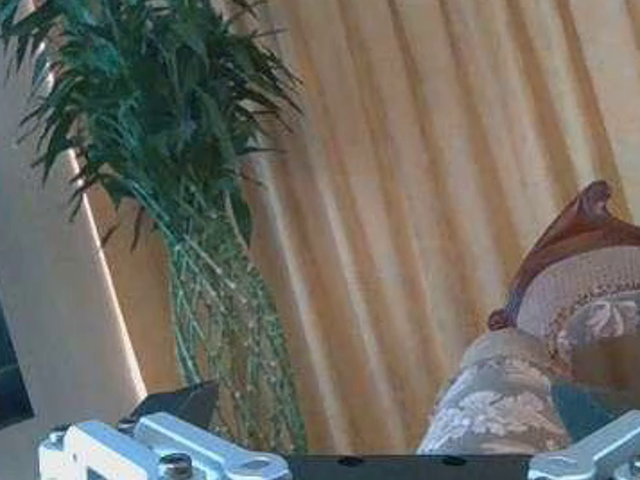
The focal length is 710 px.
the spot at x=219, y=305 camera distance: 1.9 metres
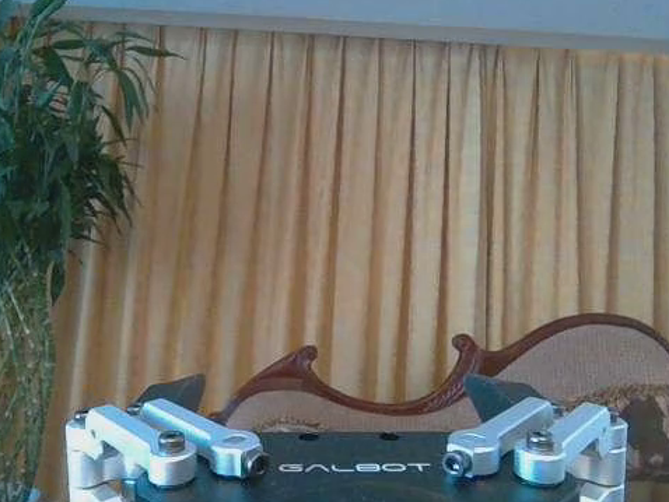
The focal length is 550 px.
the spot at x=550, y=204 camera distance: 2.6 metres
